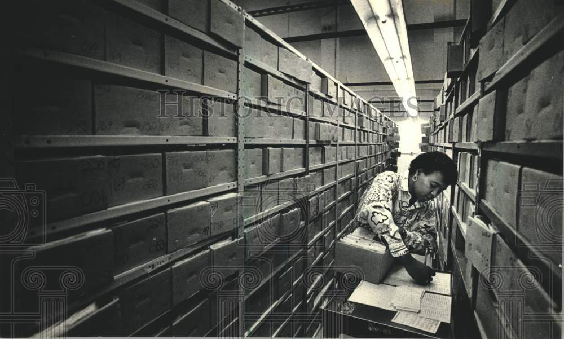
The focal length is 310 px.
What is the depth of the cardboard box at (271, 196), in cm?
234.0
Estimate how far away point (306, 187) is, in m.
2.945
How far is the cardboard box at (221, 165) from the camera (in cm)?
176.4
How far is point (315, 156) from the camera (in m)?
3.354
